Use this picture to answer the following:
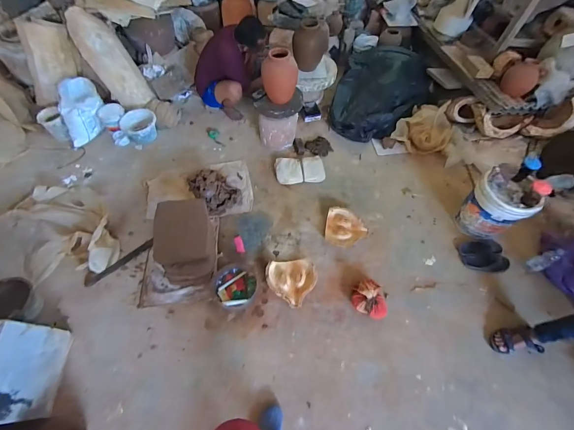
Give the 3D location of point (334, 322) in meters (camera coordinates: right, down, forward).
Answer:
(0.250, 0.560, 1.441)

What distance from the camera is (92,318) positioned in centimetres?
144.0

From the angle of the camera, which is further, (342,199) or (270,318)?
(342,199)

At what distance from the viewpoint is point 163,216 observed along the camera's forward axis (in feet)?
4.260

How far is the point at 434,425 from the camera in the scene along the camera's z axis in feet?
4.018

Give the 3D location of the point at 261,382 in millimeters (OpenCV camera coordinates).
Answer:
(-122, 789, 1303)

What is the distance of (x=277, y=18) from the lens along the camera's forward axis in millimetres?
2174

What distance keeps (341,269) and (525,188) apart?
1.078 metres

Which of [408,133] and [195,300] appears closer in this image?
[195,300]

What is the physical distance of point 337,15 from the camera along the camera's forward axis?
2384mm

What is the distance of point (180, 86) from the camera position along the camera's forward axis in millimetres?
2284

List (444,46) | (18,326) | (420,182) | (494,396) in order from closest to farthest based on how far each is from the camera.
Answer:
(18,326), (494,396), (420,182), (444,46)

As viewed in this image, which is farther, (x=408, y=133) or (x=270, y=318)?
(x=408, y=133)

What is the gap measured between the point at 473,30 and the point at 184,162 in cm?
235.5

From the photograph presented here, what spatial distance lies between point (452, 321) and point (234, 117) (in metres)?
1.998

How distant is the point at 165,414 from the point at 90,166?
5.378 ft

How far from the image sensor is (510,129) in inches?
74.91

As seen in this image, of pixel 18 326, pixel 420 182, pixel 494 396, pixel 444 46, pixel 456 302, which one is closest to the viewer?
pixel 18 326

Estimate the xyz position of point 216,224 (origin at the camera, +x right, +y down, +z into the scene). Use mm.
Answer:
(-443, 60, 1735)

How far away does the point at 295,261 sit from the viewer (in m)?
1.617

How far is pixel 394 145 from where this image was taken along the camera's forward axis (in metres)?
2.050

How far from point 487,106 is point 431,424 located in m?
1.986

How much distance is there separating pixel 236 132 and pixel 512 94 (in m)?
1.916
